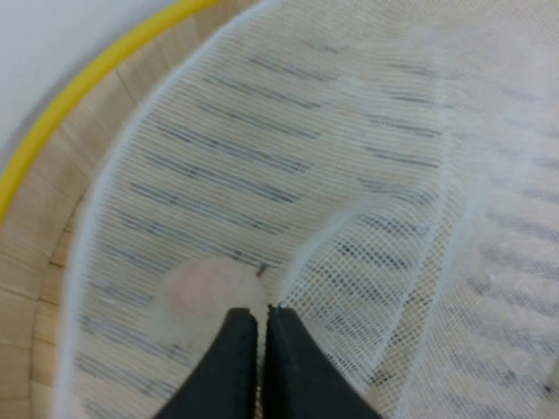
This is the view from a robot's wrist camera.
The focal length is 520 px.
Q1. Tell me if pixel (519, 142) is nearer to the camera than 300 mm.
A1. yep

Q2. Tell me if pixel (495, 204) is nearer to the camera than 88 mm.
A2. nope

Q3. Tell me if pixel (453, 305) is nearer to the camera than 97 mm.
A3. nope

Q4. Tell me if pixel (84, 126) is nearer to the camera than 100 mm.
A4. nope

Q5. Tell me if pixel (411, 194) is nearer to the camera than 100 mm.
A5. nope

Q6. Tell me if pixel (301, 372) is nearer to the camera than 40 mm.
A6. nope

